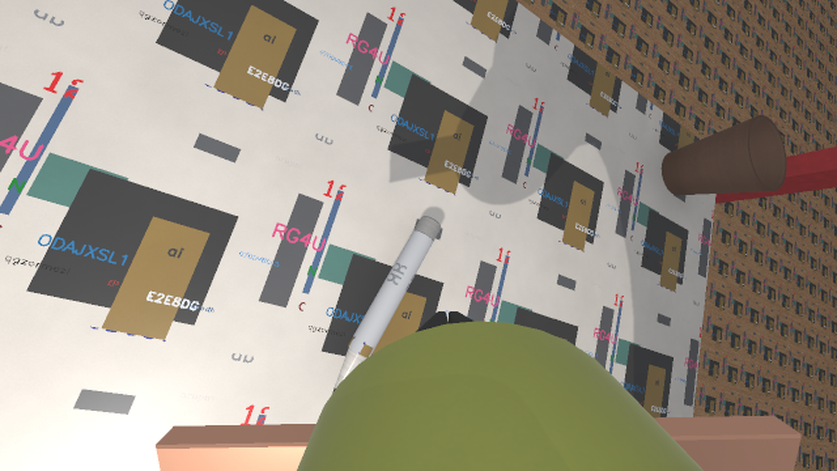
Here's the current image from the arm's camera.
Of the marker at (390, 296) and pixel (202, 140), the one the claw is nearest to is the marker at (390, 296).
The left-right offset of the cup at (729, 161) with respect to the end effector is 0.299 m to the right.
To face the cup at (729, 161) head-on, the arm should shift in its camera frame up.
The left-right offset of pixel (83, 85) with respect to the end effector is 0.202 m to the left.
